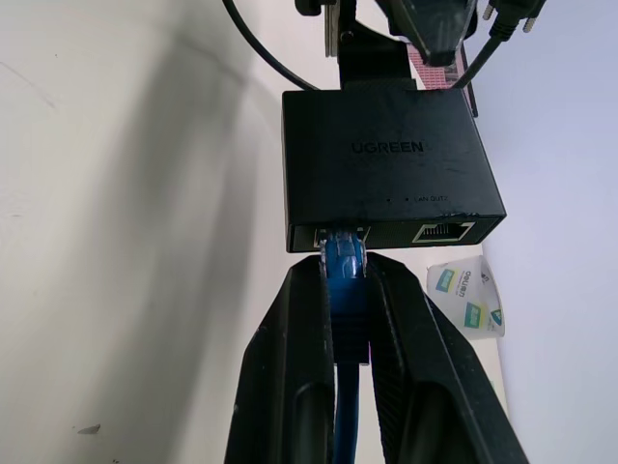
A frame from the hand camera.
So which is further, point (123, 201) or point (54, 350)?
Answer: point (123, 201)
Find the depth of point (163, 197). Roughly is fine.
Answer: 18 centimeters
In this picture, how far from the camera is point (106, 210)? Roughly is fine.
Answer: 15 centimeters
How far off is point (146, 372) from whoever took this picture? Roughly is fine.
Answer: 14 centimeters
I'd like the distance from the camera to point (481, 152). Roughly is fine.
Answer: 13 centimeters
In this picture, how far from the camera is point (389, 177)? Roughly is fine.
Answer: 11 centimeters
